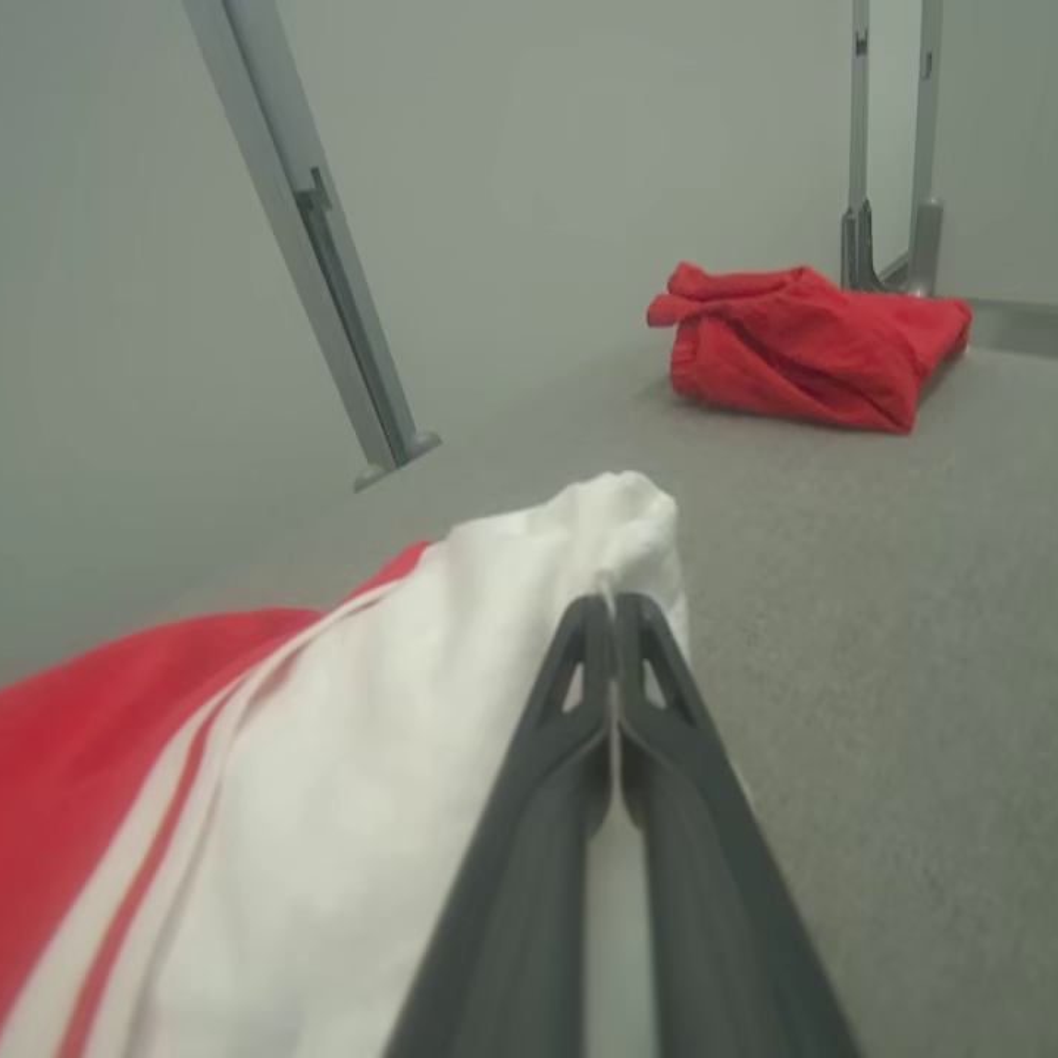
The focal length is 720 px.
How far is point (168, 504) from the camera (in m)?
0.585
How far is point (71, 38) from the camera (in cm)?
45.3
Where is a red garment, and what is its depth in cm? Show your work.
Location: (792, 347)
Endpoints: (646, 317), (936, 365)
Size in the image = √((936 − 646)² + (365 − 317)²) = 294 px
Physical size ≈ 15.9 cm
Depth = focal length × physical size ÷ size in the image = 720 × 15.9 ÷ 294 = 38.9 cm
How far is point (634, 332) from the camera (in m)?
0.937
